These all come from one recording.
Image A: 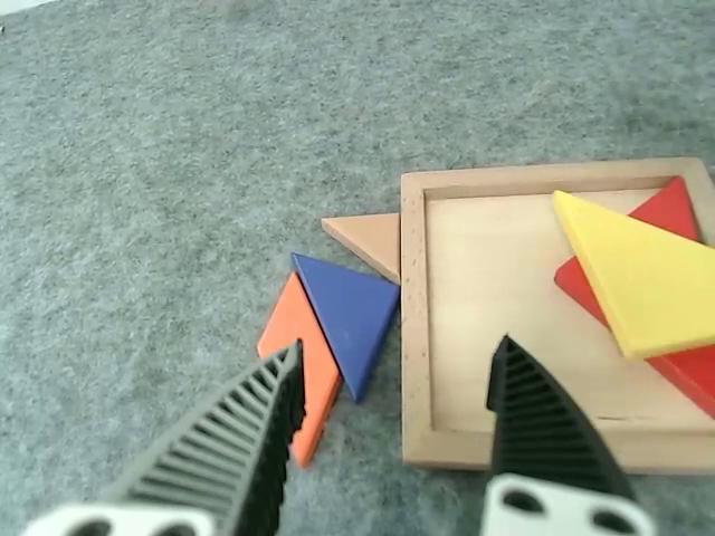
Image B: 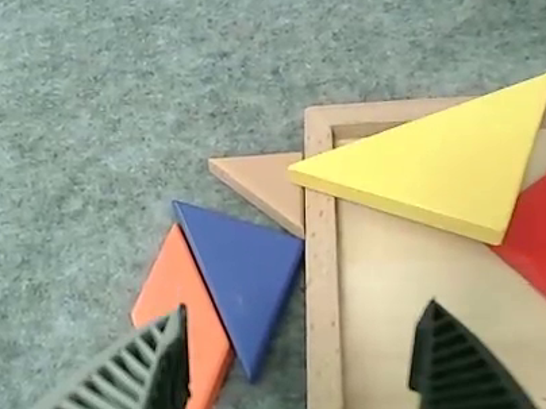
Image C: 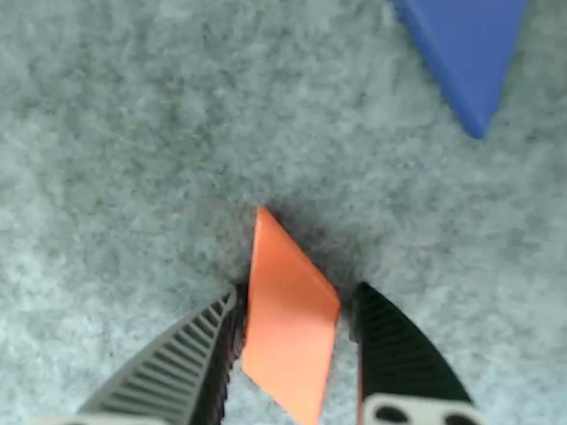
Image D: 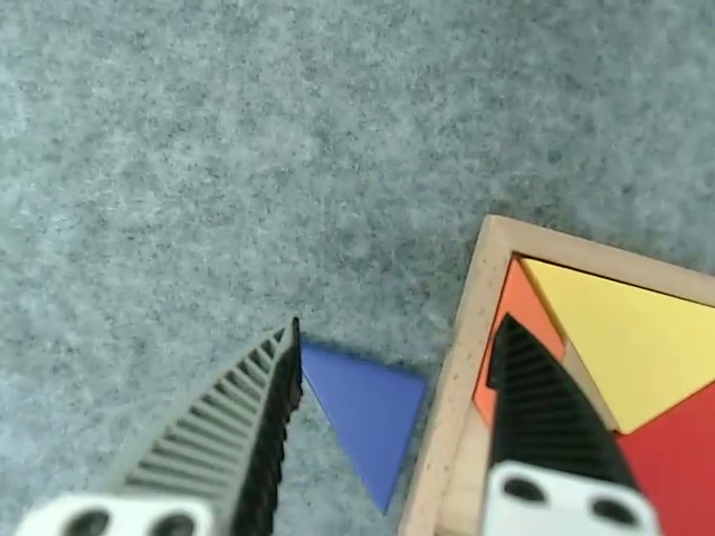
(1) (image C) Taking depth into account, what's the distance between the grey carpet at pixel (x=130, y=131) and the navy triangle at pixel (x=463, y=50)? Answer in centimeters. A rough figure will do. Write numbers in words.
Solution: Eight centimetres
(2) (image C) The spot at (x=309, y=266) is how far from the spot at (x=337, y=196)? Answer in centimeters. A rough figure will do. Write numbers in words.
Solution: Two centimetres
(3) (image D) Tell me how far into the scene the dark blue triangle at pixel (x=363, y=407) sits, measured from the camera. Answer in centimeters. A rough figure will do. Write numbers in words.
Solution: Sixteen centimetres
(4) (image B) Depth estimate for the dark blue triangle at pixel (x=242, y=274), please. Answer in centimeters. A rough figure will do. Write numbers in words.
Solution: Nineteen centimetres
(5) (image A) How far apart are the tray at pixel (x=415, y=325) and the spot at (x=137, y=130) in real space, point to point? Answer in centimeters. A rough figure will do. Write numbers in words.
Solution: Nineteen centimetres
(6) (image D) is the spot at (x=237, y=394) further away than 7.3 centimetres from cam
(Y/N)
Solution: Y
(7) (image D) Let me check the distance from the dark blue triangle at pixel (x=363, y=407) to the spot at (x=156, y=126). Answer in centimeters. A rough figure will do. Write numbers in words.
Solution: Eleven centimetres
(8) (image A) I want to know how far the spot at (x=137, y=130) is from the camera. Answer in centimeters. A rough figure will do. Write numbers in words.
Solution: Twenty-seven centimetres
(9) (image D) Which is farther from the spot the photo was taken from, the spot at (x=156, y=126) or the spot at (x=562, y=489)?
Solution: The spot at (x=156, y=126)
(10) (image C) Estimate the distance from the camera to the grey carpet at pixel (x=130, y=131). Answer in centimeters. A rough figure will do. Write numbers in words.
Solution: Ten centimetres
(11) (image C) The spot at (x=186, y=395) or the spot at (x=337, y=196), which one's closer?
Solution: The spot at (x=186, y=395)
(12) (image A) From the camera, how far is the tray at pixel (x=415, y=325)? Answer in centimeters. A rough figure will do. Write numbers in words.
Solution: Nineteen centimetres
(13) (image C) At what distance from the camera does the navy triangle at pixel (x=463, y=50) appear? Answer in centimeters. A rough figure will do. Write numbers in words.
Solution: Nine centimetres
